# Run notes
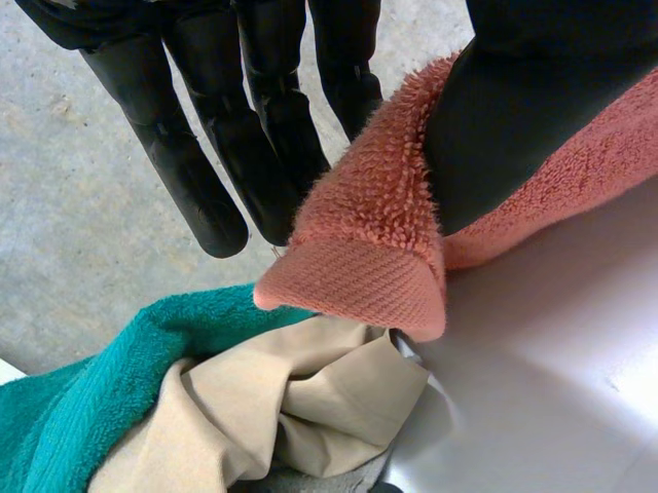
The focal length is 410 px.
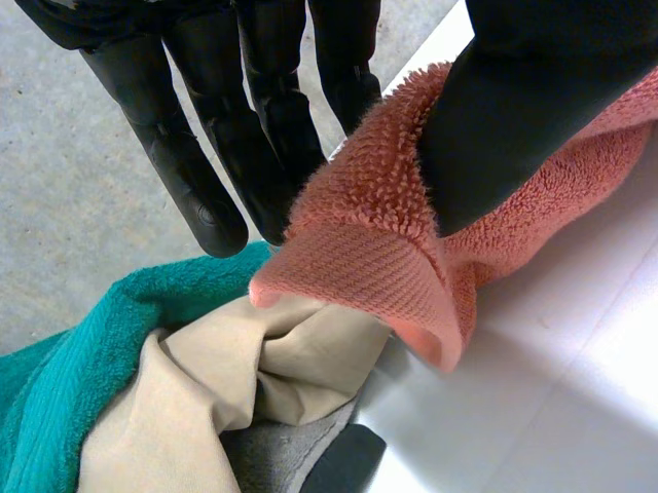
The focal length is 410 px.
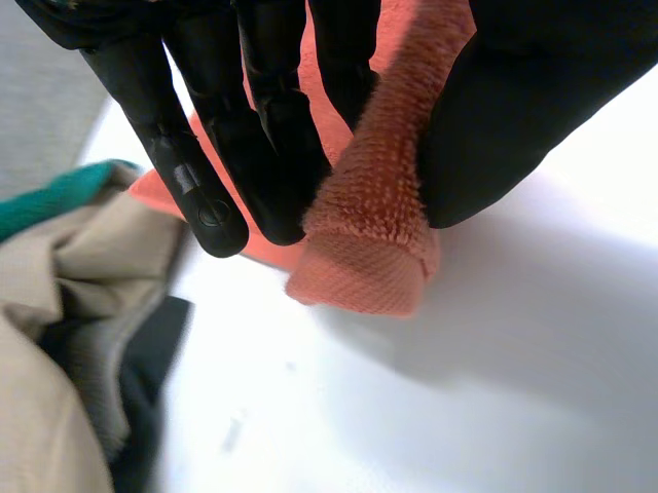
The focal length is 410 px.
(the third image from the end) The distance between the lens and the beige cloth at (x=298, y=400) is 20 cm.
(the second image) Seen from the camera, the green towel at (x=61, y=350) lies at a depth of 22 cm.
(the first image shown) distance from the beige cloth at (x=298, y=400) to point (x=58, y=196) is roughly 53 cm
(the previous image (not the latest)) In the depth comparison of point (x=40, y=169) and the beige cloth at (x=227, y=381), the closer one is the beige cloth at (x=227, y=381).
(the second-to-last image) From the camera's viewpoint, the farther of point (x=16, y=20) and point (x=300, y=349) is point (x=16, y=20).
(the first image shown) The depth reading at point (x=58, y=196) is 56 cm.
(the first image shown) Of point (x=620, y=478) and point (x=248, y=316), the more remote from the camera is point (x=248, y=316).
